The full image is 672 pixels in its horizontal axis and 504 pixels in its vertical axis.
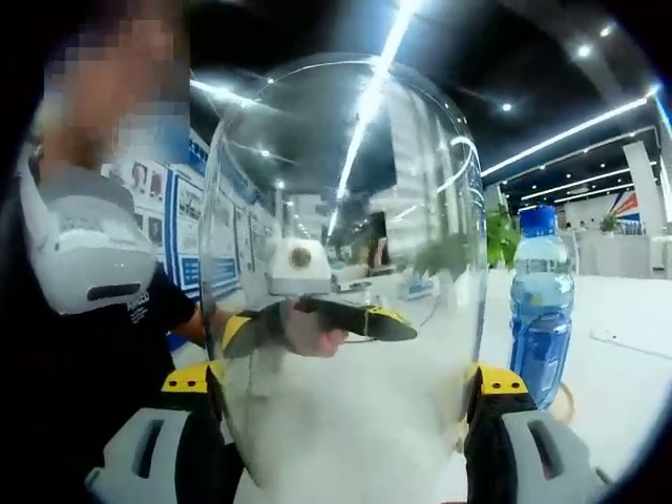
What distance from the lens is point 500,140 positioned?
2695 millimetres

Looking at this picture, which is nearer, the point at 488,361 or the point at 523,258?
the point at 523,258

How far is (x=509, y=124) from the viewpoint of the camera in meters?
2.26

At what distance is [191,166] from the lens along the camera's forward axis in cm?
177.7

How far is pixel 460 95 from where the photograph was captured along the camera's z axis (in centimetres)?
201.6

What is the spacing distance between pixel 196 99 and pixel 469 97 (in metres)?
3.33

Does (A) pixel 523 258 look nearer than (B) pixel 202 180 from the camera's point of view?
Yes

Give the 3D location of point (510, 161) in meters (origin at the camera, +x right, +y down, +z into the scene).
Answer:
(3.243, -1.915, 3.166)

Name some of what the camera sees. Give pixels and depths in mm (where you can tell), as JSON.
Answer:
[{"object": "white table", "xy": [620, 357]}, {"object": "potted plant", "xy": [502, 235], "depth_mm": 483}, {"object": "blue Mizone bottle", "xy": [543, 316]}, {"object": "chest", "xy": [89, 264]}]

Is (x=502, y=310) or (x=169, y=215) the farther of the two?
(x=169, y=215)

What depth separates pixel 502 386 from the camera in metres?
0.07

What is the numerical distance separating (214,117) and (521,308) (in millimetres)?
3066

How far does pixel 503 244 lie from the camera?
0.49 m

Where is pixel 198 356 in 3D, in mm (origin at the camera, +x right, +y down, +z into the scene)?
(-1296, 866, 1501)

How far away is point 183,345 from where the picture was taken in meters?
1.34

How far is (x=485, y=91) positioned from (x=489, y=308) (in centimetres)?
295.2

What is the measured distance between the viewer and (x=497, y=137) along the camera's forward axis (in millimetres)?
2647

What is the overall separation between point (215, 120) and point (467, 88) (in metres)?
3.17
